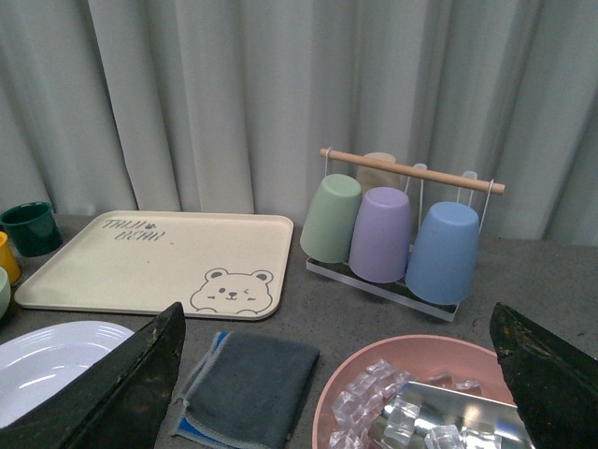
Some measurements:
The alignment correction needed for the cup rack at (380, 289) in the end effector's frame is 0.106 metres right and 0.269 metres down.
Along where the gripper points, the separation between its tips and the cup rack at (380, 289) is 0.339 metres.
